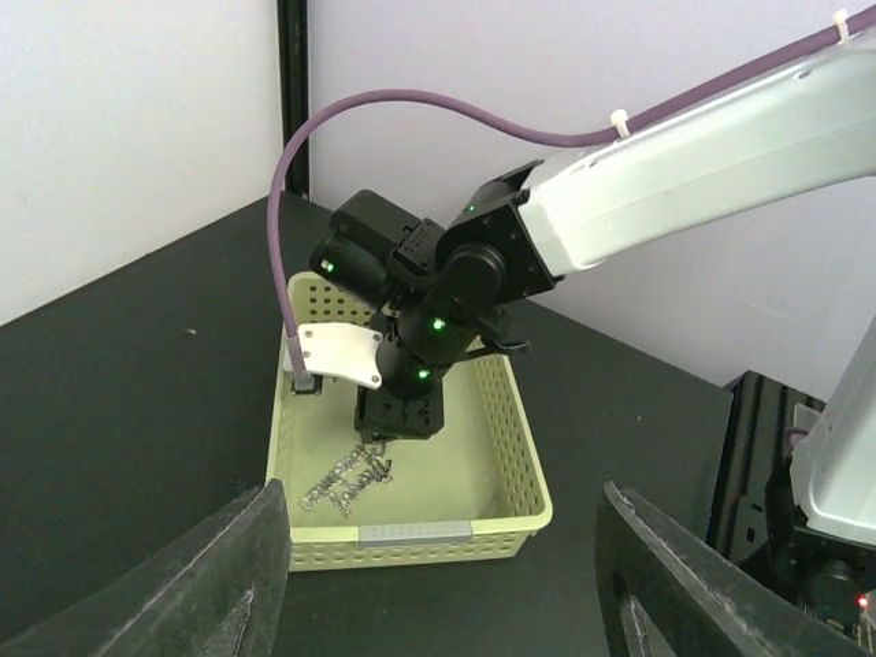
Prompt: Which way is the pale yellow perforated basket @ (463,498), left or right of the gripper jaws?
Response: right

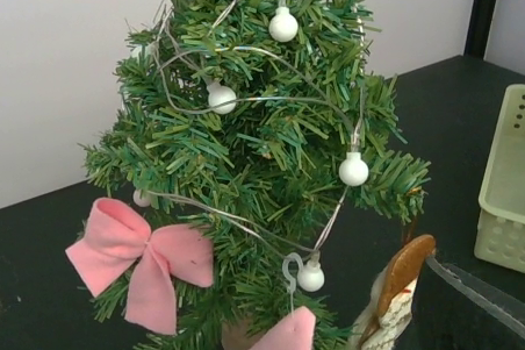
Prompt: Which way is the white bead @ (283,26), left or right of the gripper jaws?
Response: right

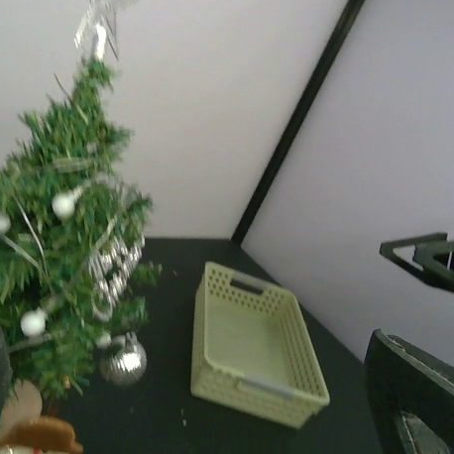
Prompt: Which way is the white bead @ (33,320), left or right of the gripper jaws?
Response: left

